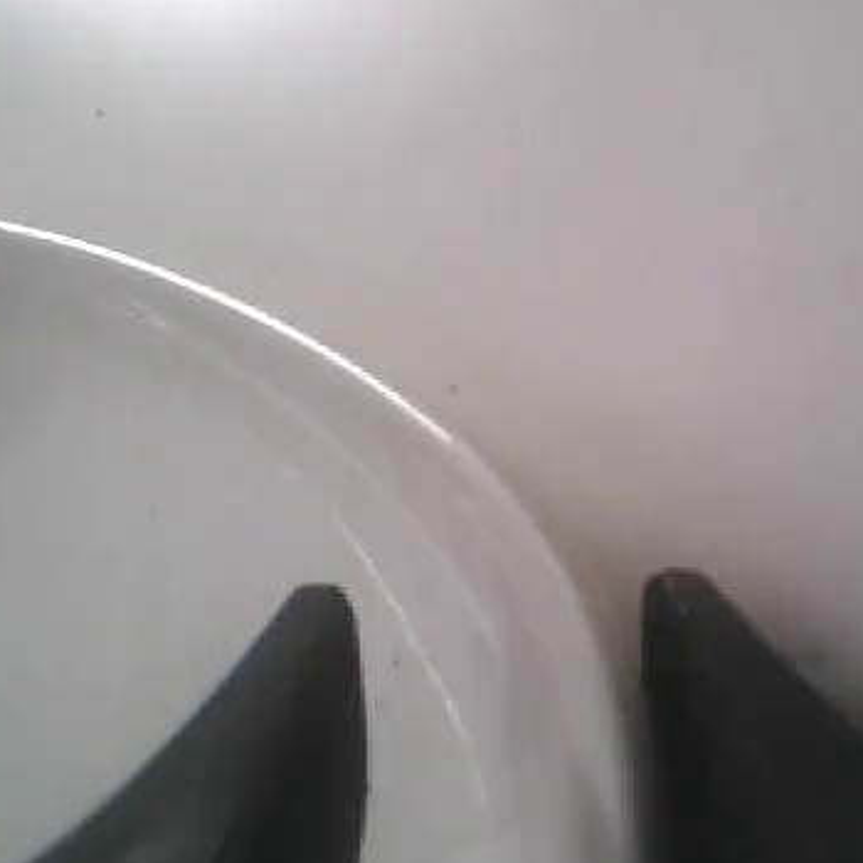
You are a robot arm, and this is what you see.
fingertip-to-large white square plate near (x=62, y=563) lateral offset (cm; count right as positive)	-5.8
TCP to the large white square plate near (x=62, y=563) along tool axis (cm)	5.5
